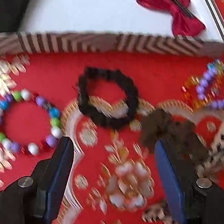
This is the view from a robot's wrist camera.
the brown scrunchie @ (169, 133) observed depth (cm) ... 19
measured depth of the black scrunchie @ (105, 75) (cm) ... 22
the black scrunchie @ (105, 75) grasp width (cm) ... 6
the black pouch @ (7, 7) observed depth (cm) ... 21
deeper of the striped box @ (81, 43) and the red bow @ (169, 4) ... red bow
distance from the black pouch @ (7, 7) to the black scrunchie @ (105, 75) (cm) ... 14
